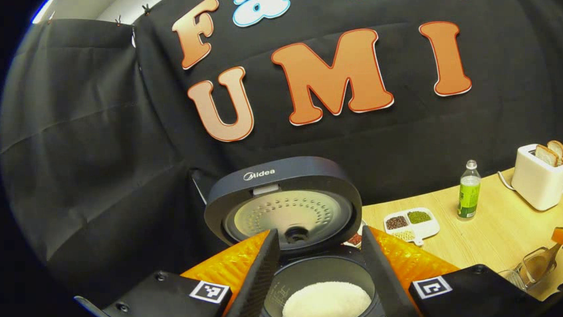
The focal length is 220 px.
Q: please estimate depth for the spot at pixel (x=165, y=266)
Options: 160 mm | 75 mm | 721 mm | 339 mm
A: 721 mm
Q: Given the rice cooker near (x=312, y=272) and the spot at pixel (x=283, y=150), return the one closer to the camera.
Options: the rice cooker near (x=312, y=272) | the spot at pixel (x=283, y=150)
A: the rice cooker near (x=312, y=272)
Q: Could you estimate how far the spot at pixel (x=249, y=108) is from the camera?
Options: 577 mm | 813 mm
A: 813 mm
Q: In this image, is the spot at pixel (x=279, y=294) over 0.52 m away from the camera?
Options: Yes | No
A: No
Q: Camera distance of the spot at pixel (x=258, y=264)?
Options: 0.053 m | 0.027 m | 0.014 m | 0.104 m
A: 0.104 m
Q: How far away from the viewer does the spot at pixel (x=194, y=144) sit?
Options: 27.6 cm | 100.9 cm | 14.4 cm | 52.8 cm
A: 100.9 cm
